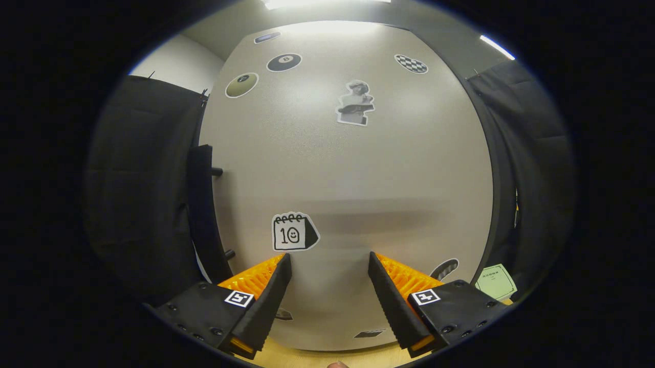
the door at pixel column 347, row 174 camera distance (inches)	5.4
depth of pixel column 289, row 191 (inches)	5.3
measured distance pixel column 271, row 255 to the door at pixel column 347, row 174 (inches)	4.4
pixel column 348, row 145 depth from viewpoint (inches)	5.4
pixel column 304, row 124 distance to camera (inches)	5.3
